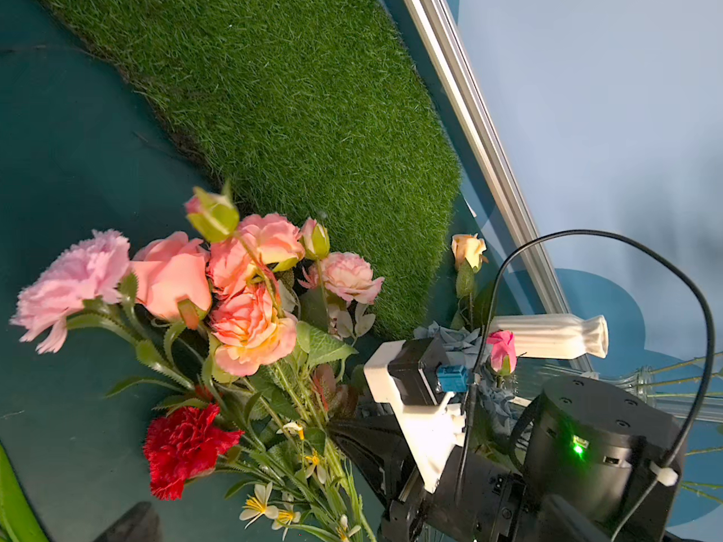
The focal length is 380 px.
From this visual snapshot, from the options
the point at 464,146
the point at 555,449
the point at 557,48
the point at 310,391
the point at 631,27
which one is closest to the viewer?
the point at 555,449

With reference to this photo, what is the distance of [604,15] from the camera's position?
1.324 ft

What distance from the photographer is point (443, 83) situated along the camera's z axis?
1.519ft

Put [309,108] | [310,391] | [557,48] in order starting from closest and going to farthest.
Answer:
[310,391] < [309,108] < [557,48]

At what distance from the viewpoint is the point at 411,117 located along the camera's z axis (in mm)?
476

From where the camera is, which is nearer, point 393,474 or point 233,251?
point 233,251

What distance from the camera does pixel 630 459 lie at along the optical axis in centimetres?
18.8

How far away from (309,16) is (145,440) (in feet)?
1.20

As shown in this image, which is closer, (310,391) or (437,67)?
(310,391)

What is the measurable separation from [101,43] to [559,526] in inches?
12.83

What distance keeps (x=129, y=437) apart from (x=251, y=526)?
4.99 inches

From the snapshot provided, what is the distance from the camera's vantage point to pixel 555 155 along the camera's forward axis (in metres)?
0.53

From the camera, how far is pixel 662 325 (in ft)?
2.21

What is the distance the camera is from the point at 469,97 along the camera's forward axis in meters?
0.47

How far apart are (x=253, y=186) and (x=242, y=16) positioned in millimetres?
130

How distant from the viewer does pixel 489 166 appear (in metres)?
0.52

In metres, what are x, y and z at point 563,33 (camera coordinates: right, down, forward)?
(0.217, -0.239, 0.428)

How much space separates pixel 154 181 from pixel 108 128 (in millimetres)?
40

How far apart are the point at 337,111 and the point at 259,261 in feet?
0.73

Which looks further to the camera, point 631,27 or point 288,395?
point 631,27

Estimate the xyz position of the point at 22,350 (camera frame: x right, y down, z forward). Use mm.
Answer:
(-196, 43, 210)

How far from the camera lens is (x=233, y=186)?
0.991ft

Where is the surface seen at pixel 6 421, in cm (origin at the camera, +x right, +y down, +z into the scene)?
(-20.0, 7.9, 20.2)
